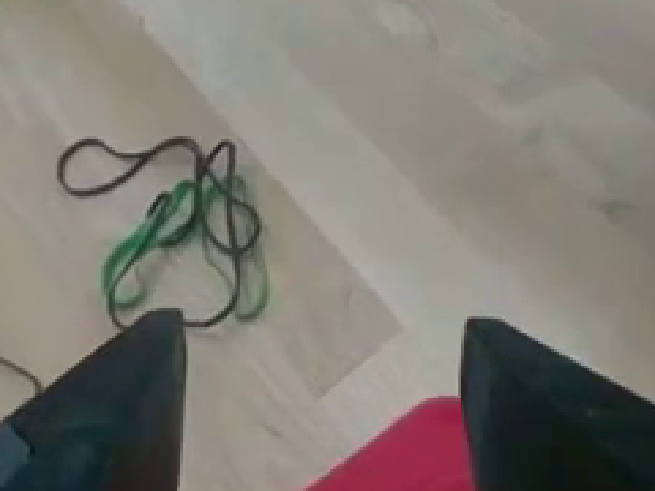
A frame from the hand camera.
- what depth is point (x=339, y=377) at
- ~380 millimetres
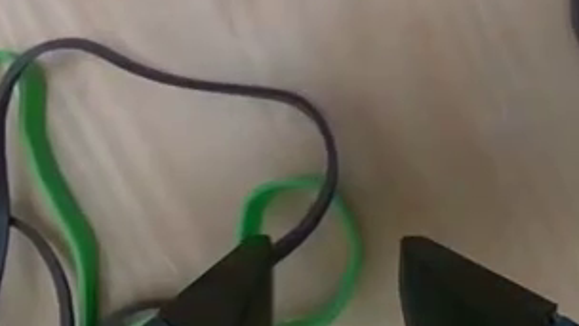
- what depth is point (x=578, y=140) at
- ~113 millimetres
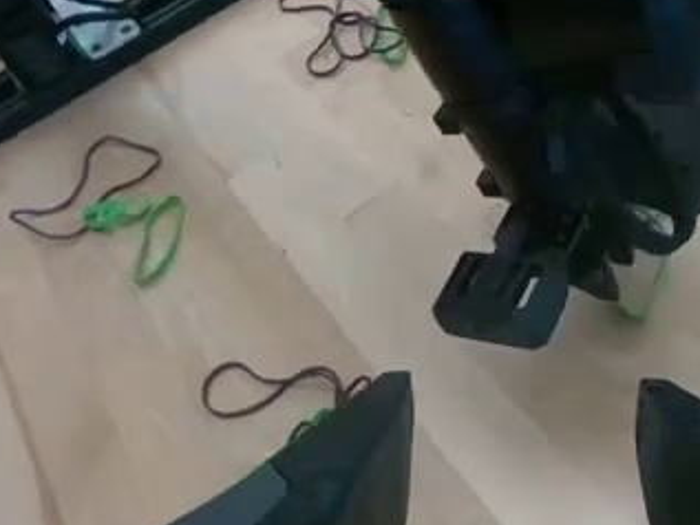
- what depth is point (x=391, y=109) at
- ~537 millimetres
